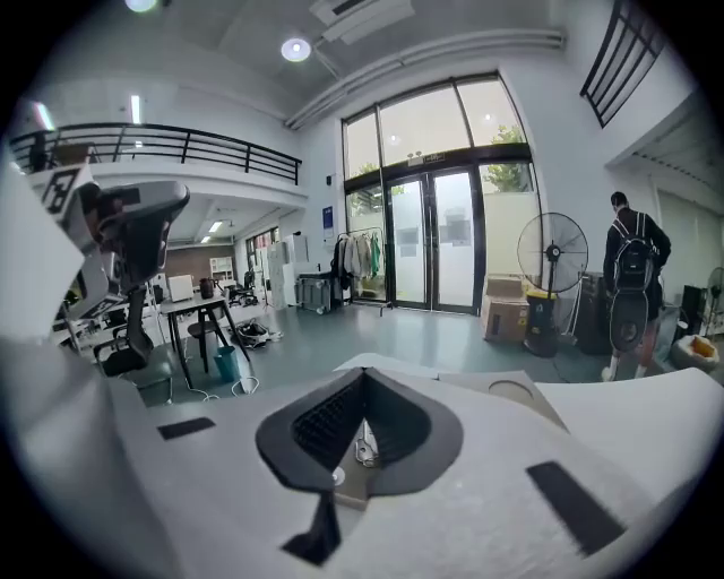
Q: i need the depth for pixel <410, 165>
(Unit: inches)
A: about 99.7 inches
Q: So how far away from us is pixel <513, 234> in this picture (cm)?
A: about 191.9 centimeters
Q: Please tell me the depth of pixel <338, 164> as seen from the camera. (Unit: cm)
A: about 318.3 centimeters
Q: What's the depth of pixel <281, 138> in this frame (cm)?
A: about 310.1 centimeters
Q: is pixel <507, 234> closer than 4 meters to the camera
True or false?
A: true
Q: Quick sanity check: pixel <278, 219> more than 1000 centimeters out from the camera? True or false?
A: false
